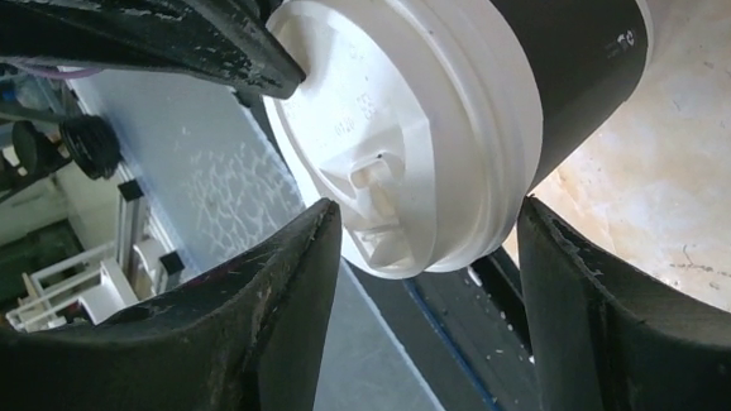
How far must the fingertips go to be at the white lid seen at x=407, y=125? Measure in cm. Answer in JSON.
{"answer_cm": 3.5}
